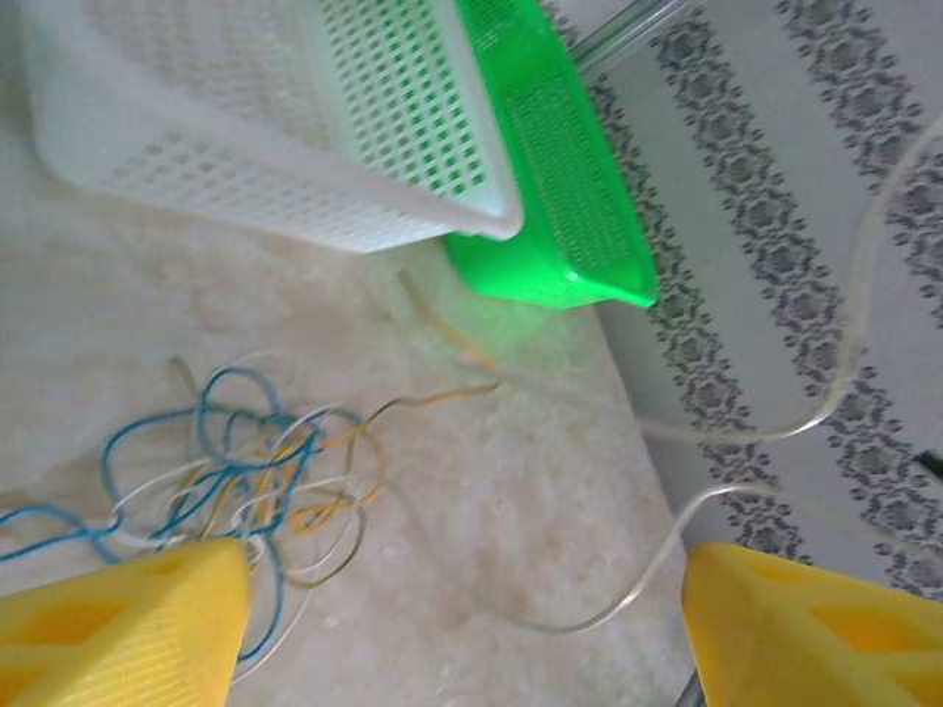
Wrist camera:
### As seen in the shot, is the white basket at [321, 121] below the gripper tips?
No.

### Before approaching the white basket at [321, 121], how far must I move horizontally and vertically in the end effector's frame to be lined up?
Left: 10.1 cm / up: 4.4 cm.

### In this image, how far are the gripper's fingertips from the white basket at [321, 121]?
About 38.2 cm.

